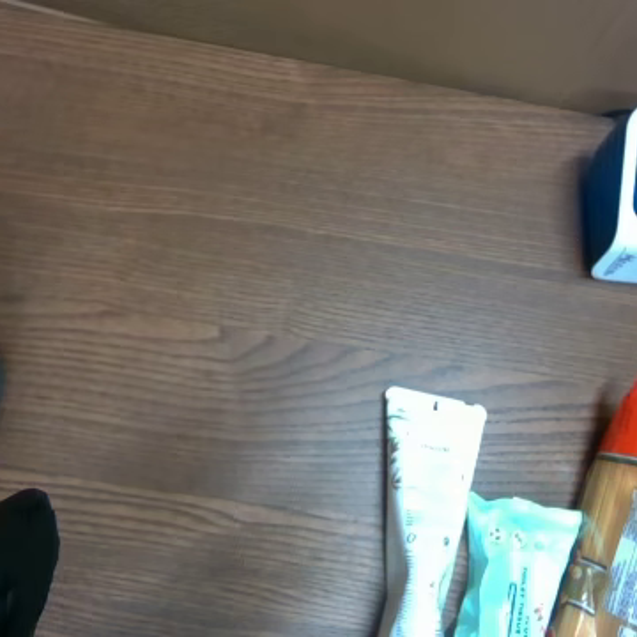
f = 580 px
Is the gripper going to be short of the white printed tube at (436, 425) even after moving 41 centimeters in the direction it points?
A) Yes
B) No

B

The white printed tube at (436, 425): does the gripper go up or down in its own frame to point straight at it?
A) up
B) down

B

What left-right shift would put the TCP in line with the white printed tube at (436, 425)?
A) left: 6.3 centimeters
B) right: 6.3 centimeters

B

